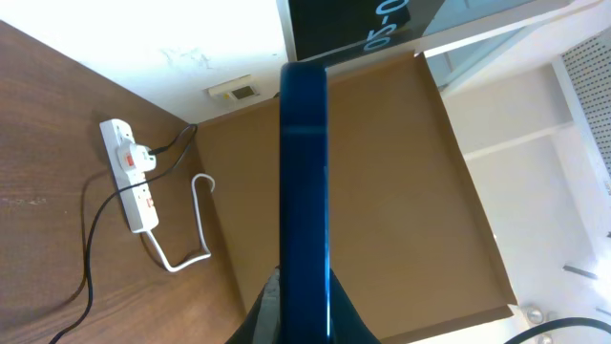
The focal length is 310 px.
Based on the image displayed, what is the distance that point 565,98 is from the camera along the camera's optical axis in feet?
6.83

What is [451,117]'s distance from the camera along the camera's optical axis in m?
2.15

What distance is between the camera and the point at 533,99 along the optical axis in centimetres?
211.4

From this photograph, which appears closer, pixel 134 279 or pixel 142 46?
pixel 134 279

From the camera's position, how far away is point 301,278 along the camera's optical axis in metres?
0.07

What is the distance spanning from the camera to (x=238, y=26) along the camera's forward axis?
0.58 m

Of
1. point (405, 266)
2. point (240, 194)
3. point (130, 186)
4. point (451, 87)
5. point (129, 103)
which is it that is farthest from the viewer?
point (451, 87)

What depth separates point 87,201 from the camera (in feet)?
1.50

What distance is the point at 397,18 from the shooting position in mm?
851

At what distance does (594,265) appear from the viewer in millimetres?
2159

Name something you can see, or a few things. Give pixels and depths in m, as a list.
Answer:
- lead [174,268]: 0.626 m
- phone [305,182]: 0.068 m
- socket [129,177]: 0.543 m

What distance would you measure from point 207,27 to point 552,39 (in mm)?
1646

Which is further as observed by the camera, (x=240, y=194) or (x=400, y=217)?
(x=240, y=194)

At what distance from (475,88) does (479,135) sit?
1.052 ft

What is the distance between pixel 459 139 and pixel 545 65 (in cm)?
71.3

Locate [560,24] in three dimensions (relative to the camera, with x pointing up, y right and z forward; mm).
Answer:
(605, 1039, 1253)

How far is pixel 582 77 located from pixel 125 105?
2326mm

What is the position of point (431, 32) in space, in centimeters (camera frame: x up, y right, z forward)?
(45.8, 40.9, 100.3)
